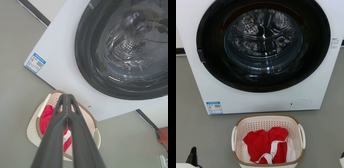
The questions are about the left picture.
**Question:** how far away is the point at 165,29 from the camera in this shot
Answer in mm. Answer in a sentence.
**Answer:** The point at 165,29 appears at a camera distance of 436 millimeters.

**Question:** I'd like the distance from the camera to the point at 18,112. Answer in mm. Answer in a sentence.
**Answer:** Seen from the camera, the point at 18,112 lies at a depth of 480 millimeters.

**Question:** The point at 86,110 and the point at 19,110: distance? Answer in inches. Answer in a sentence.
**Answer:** Taking depth into account, the point at 86,110 and the point at 19,110 are 12.6 inches apart.

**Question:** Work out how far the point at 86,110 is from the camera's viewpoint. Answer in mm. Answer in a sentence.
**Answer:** The z-distance from the camera to the point at 86,110 is 577 millimeters.

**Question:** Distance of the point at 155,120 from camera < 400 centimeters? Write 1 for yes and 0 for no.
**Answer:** 1

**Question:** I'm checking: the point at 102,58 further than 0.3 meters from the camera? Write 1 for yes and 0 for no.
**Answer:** 1

